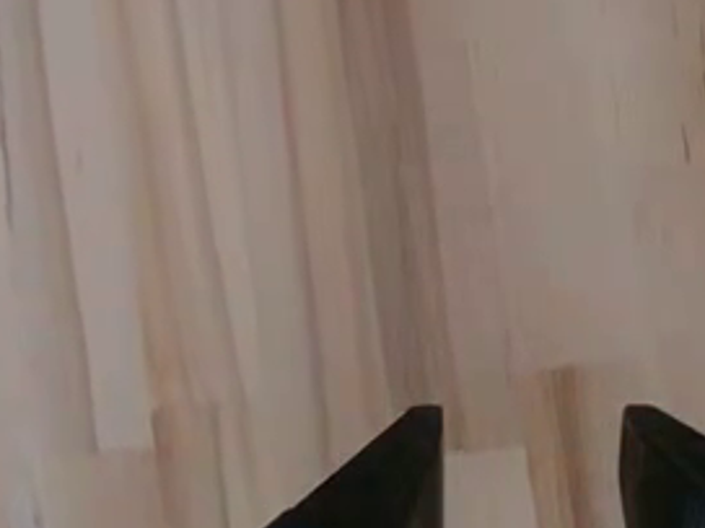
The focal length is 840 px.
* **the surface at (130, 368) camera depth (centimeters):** 33.2
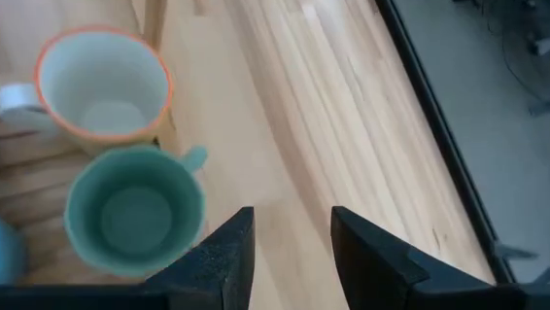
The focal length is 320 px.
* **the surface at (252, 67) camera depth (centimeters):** 40.3
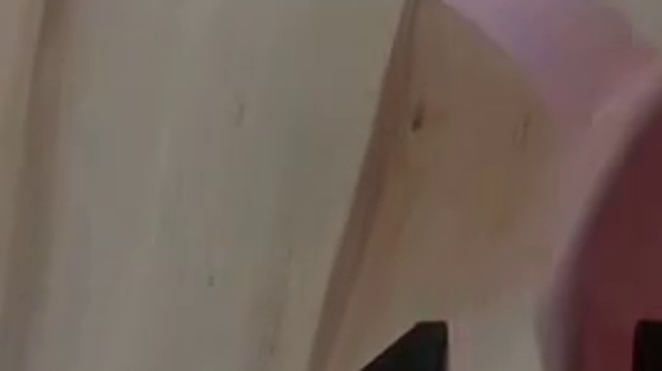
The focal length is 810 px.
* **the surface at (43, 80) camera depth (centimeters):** 20.4
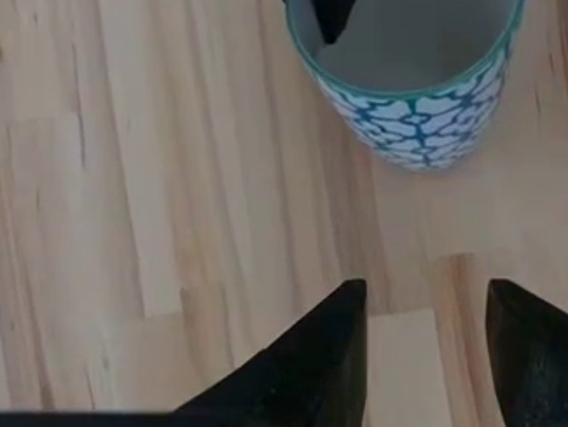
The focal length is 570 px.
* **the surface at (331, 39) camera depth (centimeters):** 21.6
